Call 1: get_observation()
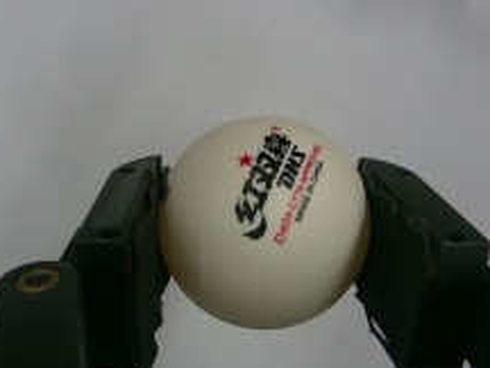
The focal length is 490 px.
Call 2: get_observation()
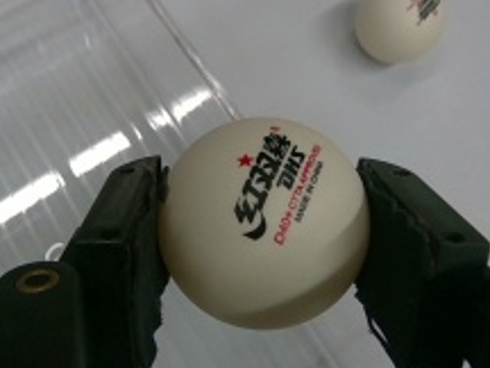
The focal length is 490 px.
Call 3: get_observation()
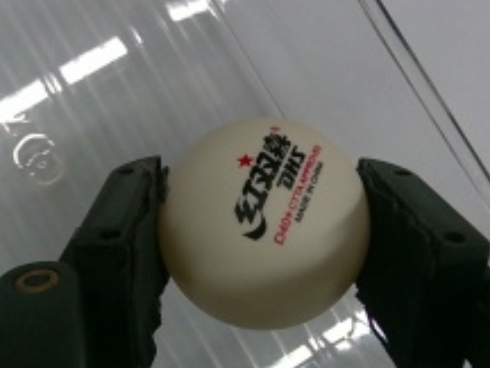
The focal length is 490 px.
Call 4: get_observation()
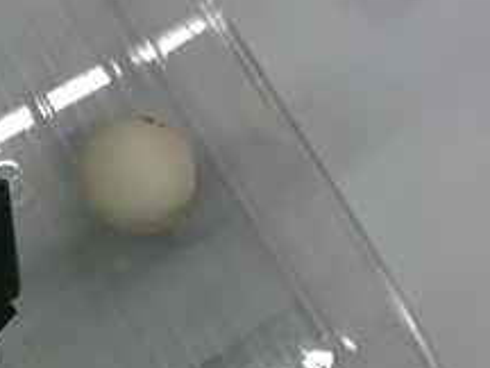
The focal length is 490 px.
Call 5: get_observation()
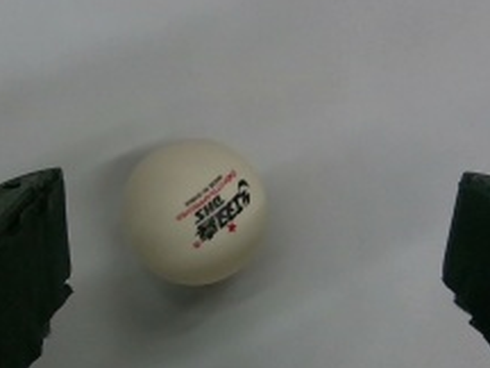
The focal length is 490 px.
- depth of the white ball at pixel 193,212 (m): 0.117
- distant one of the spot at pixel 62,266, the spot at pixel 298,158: spot at pixel 298,158
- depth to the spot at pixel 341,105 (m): 0.173
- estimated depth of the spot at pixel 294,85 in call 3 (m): 0.169
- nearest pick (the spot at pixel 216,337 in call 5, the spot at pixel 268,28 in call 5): spot at pixel 216,337 in call 5
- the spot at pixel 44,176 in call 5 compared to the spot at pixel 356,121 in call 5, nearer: spot at pixel 44,176 in call 5
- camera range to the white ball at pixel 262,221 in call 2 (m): 0.076
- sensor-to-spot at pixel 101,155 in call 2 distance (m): 0.224
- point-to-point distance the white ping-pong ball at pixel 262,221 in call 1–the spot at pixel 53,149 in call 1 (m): 0.195
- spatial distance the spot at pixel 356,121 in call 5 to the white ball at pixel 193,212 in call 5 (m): 0.080
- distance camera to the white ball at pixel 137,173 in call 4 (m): 0.166
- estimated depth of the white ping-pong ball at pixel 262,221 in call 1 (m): 0.075
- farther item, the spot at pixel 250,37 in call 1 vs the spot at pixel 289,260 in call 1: spot at pixel 250,37 in call 1
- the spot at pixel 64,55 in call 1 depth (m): 0.255
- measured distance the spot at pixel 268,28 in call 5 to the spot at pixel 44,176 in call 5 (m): 0.108
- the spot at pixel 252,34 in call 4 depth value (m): 0.206
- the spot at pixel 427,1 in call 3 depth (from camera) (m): 0.178
